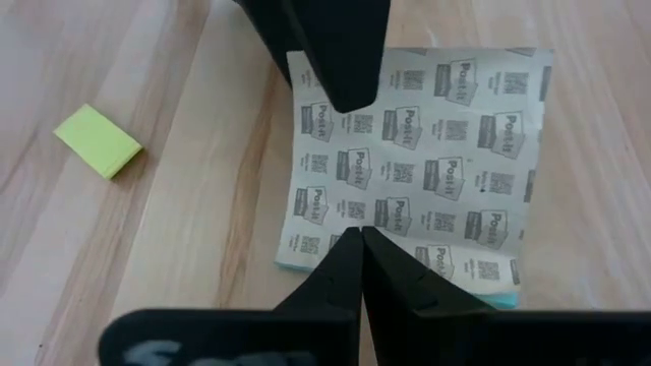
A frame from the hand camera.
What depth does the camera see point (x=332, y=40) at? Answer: 0.084 meters
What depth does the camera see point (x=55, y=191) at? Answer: 0.152 meters
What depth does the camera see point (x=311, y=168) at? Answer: 0.125 meters
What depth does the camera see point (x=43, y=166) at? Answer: 0.157 meters
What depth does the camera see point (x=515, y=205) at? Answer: 0.110 meters
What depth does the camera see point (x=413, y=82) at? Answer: 0.110 meters
